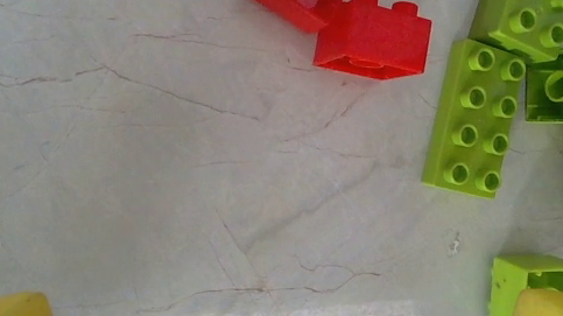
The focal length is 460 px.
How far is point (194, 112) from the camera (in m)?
0.172
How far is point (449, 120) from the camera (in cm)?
18.9
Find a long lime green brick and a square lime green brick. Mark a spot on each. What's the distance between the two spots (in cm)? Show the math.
Long lime green brick: at (469, 144), depth ≈ 18.6 cm
Square lime green brick: at (515, 272), depth ≈ 19.1 cm
Offset across the image ≈ 5.9 cm
Depth offset = 19.1 − 18.6 = 0.5 cm
Distance = √(offset across the image² + depth offset²) = √(5.9² + 0.5²) = 5.9 cm
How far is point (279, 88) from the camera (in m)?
0.180
